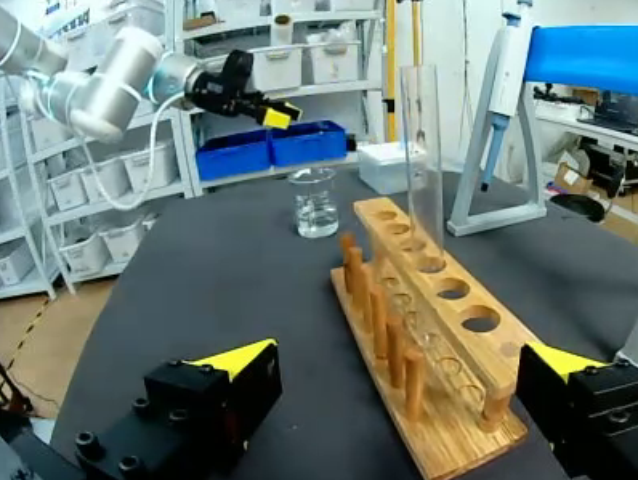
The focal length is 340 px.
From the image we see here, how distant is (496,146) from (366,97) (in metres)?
2.075

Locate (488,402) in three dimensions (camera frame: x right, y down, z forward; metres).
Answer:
(0.083, 0.087, 0.146)

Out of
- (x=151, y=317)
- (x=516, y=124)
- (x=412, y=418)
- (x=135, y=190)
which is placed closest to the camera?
(x=412, y=418)

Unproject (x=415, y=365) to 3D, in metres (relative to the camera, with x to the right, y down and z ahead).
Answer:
(0.046, 0.064, 0.157)

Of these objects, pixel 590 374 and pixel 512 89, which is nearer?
pixel 590 374

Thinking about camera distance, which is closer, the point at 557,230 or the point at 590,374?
the point at 590,374

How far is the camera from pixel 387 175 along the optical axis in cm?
57.5

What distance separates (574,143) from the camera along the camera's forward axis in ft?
8.252

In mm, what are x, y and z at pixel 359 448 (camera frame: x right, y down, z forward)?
(18, 132, 185)

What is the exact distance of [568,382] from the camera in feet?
0.199

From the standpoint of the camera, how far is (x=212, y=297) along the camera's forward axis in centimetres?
36.9

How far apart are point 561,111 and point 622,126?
0.432m

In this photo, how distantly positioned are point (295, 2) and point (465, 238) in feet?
5.772

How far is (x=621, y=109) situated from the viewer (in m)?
1.305

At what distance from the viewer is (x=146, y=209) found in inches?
82.08

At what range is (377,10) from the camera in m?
1.574

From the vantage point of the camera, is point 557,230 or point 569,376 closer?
point 569,376

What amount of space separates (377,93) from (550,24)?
1.933 m

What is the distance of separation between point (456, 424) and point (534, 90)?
2.621m

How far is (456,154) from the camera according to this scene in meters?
2.508

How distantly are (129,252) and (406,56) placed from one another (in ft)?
7.531

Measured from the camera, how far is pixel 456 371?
20.9 cm

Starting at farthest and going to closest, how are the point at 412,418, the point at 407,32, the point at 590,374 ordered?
the point at 407,32 → the point at 412,418 → the point at 590,374
